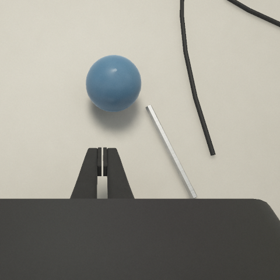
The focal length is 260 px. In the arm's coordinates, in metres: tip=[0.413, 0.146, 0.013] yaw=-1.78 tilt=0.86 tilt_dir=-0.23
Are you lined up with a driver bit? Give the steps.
Driver bit: pixel (171, 151)
Where the gripper would land if lowered vertically: (101, 161)
Error right in the image ~ 0.052 m
Error up in the image ~ 0.007 m
Image right, in the arm's axes = (cos(yaw), sin(yaw)) = (cos(-1.78), sin(-1.78)) = (-0.208, -0.978)
Image up, in the arm's axes = (-sin(yaw), cos(yaw)) = (0.978, -0.208)
Move = error right * image right + error up * image up = 0.052 * (-0.208, -0.978) + 0.007 * (0.978, -0.208) = (-0.004, -0.052) m
New position = tip + move = (0.413, 0.146) + (-0.004, -0.052) = (0.409, 0.094) m
Distance to move = sqrt((-0.004)**2 + (-0.052)**2) = 0.052 m
Lined up (within 0.02 m)? 0.052 >= 0.02, so no
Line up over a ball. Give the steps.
Ball: pixel (113, 84)
Where the gripper would land if lowered vertically: (101, 161)
Error right in the image ~ 0.007 m
Error up in the image ~ 0.044 m
Image right, in the arm's axes = (cos(yaw), sin(yaw)) = (cos(-1.78), sin(-1.78)) = (-0.208, -0.978)
Image up, in the arm's axes = (-sin(yaw), cos(yaw)) = (0.978, -0.208)
Move = error right * image right + error up * image up = 0.007 * (-0.208, -0.978) + 0.044 * (0.978, -0.208) = (0.042, -0.016) m
New position = tip + move = (0.413, 0.146) + (0.042, -0.016) = (0.455, 0.130) m
Distance to move = sqrt(0.042**2 + (-0.016)**2) = 0.045 m
Lined up before the move (within 0.02 m)? 0.045 >= 0.02, so no
